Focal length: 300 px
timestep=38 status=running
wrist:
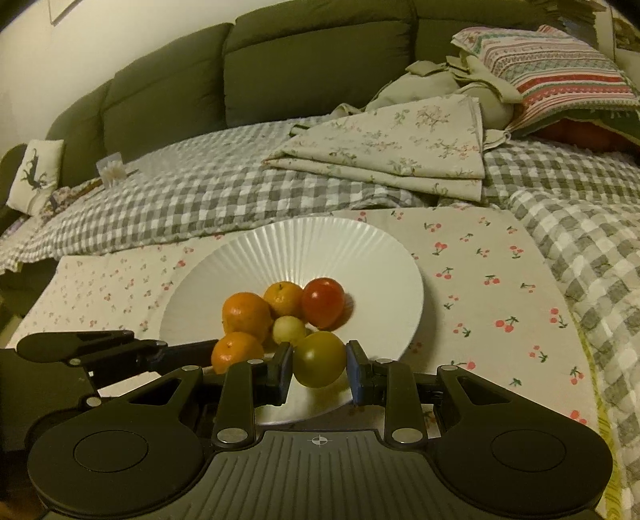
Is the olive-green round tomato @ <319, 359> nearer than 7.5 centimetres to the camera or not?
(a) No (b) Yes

a

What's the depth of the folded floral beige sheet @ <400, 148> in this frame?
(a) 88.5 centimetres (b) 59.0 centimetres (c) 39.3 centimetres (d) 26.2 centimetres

c

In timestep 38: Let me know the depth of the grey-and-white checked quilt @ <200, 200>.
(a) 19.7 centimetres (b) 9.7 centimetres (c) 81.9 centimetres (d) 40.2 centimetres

d

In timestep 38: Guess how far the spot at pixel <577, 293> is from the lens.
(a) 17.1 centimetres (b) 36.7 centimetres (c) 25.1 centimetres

a

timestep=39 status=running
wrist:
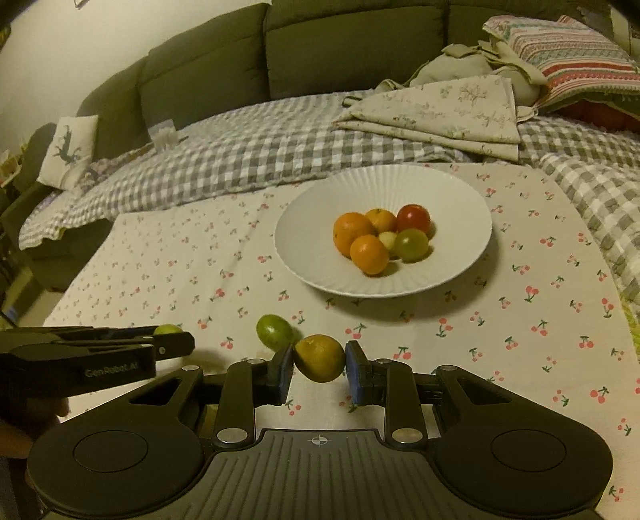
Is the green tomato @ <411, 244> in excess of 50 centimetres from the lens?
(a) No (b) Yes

a

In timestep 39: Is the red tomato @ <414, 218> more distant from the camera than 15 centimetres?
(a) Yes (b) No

a

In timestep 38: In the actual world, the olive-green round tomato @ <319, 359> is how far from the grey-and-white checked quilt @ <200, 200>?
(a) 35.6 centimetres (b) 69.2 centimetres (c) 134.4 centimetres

a

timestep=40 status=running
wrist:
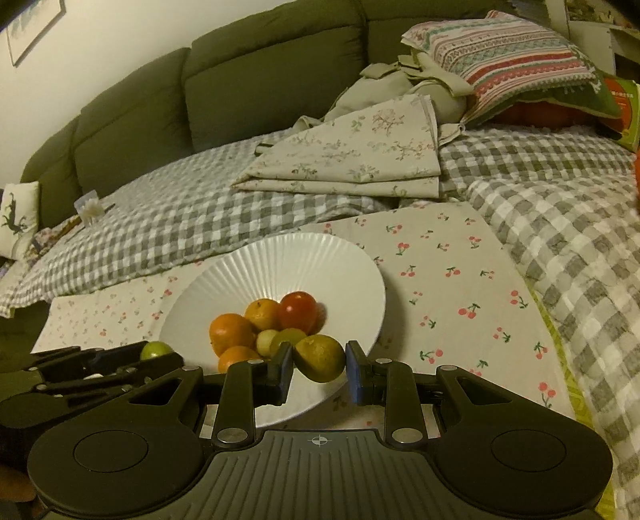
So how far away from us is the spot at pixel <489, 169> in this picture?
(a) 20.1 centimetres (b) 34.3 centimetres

b

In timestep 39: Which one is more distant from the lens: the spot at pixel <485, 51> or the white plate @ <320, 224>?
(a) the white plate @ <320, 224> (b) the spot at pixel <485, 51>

b

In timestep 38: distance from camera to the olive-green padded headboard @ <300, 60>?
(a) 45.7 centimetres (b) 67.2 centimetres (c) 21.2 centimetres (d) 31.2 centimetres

b

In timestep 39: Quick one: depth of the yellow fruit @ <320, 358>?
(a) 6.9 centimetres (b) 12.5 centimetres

b

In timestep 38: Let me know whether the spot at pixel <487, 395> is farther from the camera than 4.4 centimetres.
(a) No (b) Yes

b

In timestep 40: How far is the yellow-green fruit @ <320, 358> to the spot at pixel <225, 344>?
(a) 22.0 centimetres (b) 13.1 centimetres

b

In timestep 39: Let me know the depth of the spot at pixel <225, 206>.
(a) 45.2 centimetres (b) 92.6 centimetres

a

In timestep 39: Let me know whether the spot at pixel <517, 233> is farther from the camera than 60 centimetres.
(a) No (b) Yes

a

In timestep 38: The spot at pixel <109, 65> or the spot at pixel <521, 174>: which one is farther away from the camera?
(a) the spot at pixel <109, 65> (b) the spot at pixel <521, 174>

a

